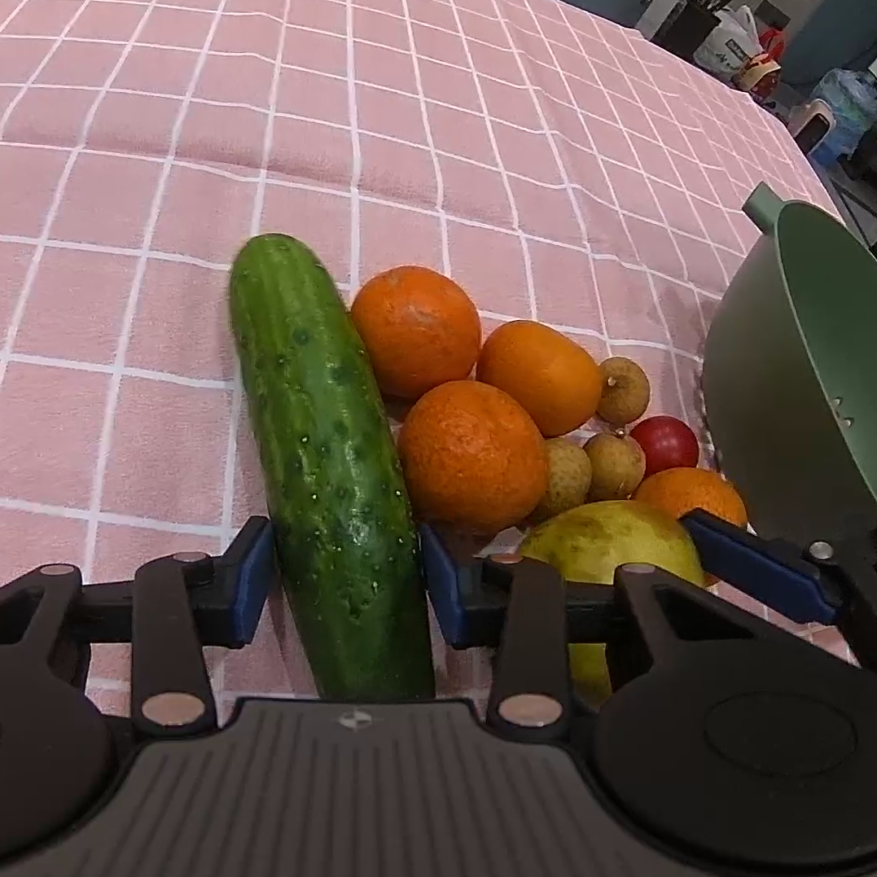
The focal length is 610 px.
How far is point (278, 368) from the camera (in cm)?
16.5
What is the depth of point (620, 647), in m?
0.09
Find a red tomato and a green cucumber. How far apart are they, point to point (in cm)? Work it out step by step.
Red tomato: at (669, 445), depth ≈ 21.1 cm
Green cucumber: at (335, 485), depth ≈ 15.0 cm
Offset in the image plane ≈ 12.6 cm
Depth offset = 21.1 - 15.0 = 6.1 cm
Distance = √(offset in the image plane² + depth offset²) = √(12.6² + 6.1²) = 14.0 cm
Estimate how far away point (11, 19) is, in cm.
24.8
